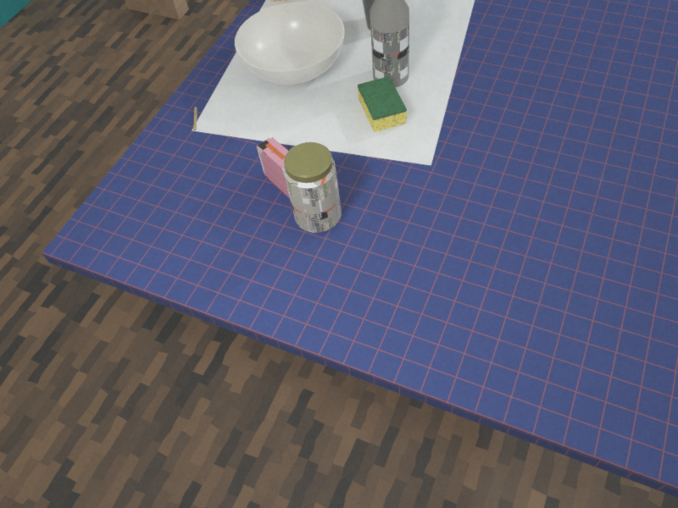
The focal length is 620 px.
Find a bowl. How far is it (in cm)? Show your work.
Position in the image: (290, 42)
Edge pixels: (235, 43), (342, 43)
Size in the image = 342 - 235 = 107 px
Physical size ≈ 19.2 cm
Depth = focal length · physical size / size in the image = 620 · 19.2 / 107 = 111.3 cm
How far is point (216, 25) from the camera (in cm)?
269.6
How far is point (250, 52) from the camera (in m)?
1.13
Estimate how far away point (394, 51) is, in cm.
102.1
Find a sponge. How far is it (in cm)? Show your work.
Position in the image: (381, 103)
Edge pixels: (364, 112), (399, 95)
Size in the image = √((399 - 364)² + (112 - 95)²) = 39 px
Physical size ≈ 6.3 cm
Depth = focal length · physical size / size in the image = 620 · 6.3 / 39 = 100.2 cm
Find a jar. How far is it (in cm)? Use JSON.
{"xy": [313, 186], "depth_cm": 82.8}
